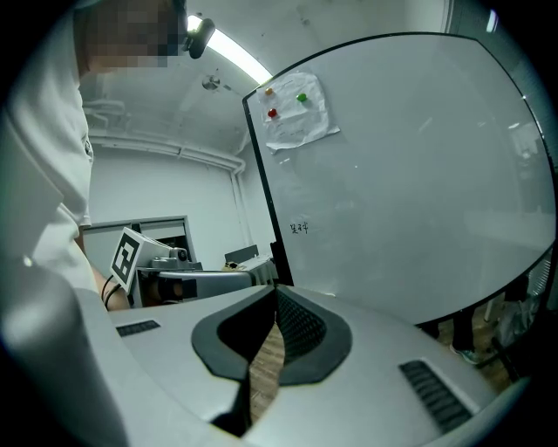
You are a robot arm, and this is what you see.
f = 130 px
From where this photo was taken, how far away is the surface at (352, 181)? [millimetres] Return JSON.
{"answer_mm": 271}
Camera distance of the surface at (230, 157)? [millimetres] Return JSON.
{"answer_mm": 2512}
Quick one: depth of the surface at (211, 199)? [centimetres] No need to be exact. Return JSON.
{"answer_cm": 240}
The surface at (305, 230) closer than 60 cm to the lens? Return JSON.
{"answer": true}
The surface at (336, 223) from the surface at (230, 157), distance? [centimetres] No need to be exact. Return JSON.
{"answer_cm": 283}
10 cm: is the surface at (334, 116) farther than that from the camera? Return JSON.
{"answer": true}
